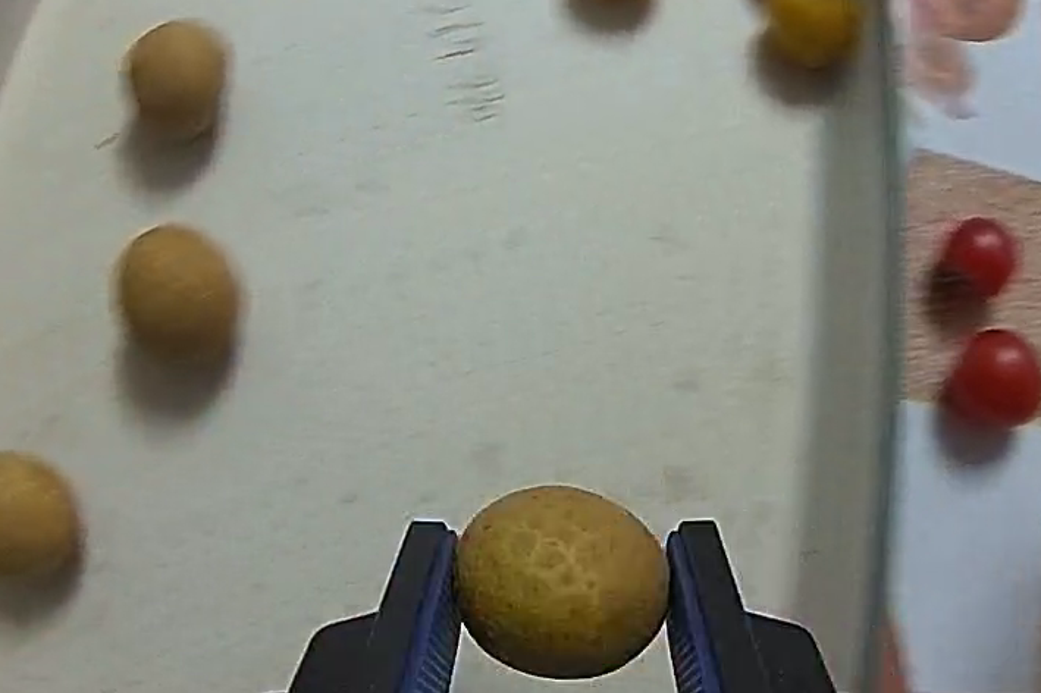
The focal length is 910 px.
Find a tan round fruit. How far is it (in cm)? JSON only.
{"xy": [558, 574], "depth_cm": 10.4}
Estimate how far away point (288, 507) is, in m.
0.169
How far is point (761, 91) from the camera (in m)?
0.208
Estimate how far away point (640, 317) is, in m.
0.189
